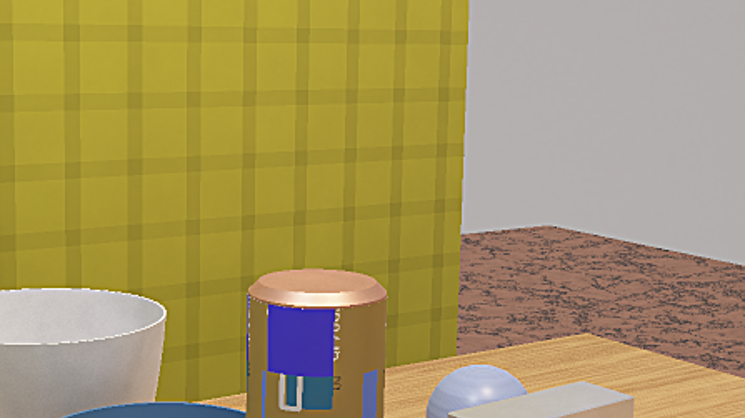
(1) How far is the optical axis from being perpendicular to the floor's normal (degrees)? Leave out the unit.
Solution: 9
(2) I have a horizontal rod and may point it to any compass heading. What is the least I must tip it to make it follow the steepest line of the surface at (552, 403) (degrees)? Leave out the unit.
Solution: 0
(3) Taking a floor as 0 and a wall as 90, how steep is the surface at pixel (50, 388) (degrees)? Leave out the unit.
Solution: 83
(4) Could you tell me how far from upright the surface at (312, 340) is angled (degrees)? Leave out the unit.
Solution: 0
